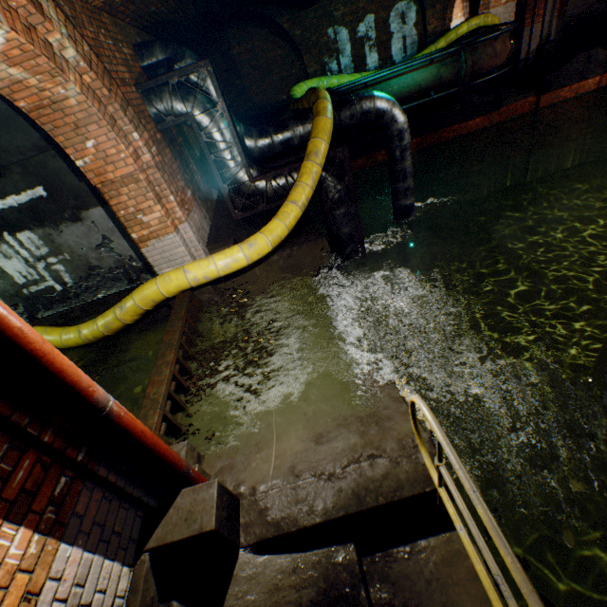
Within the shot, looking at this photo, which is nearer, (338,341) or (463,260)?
(338,341)

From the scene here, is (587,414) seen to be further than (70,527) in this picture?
Yes

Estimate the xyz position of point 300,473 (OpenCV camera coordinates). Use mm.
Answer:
(-29, 1501, 2676)

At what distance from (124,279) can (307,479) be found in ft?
17.5

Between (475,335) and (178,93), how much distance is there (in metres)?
10.1

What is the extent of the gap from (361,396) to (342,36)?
1449 cm

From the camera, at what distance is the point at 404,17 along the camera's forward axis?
11984 millimetres

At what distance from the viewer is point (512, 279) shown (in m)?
11.3

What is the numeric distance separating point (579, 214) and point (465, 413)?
37.0 feet

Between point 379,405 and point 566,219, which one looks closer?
point 379,405

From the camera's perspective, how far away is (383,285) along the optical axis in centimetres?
1299

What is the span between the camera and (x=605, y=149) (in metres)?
14.4

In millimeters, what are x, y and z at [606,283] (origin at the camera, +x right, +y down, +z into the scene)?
(10101, -680, 10117)

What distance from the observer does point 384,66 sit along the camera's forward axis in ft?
42.1

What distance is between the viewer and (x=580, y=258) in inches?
445

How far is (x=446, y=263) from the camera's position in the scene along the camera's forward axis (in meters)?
13.0

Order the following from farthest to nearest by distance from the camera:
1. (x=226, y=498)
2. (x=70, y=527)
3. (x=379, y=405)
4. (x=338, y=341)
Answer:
(x=338, y=341) → (x=379, y=405) → (x=226, y=498) → (x=70, y=527)

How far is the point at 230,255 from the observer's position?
5.13 metres

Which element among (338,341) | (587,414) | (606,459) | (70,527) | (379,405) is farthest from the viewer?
(587,414)

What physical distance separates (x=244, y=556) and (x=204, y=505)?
54cm

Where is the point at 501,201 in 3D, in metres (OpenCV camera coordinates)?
(9.36, -4.83, 14.37)

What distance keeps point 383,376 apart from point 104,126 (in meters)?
4.69

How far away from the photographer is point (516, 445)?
277 inches
